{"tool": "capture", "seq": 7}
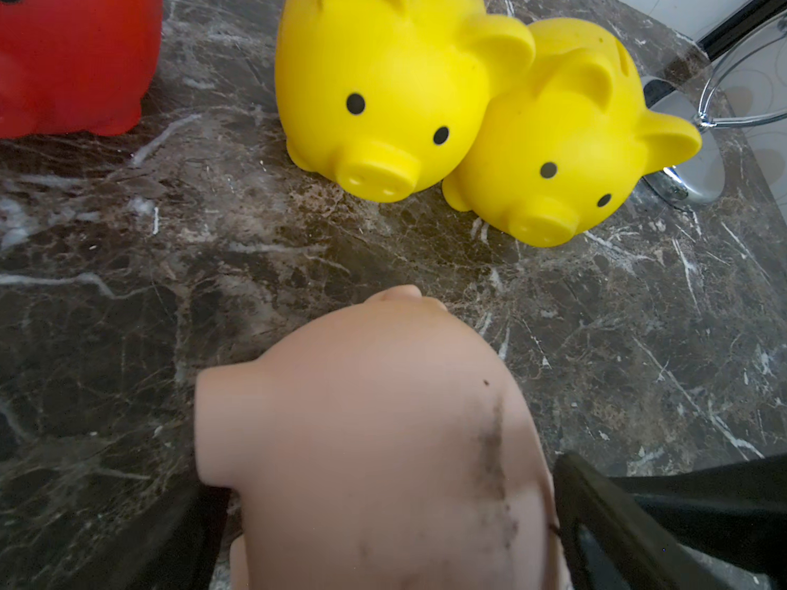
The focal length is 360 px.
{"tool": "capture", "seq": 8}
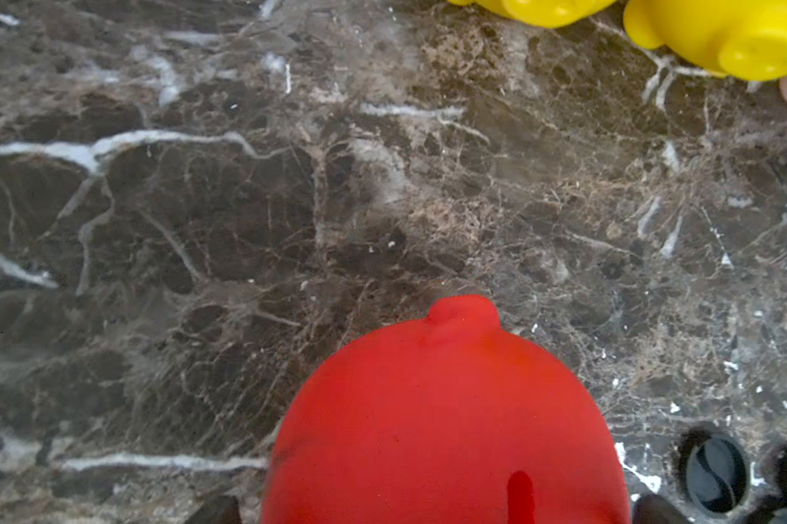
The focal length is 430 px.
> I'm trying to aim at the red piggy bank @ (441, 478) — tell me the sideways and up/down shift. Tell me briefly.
I'd say 0.1 in to the right and 0.5 in up.
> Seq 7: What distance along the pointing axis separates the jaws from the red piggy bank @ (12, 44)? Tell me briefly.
About 2.0 in.
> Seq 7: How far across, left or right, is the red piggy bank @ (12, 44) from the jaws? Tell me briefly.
That's 4.1 in to the left.
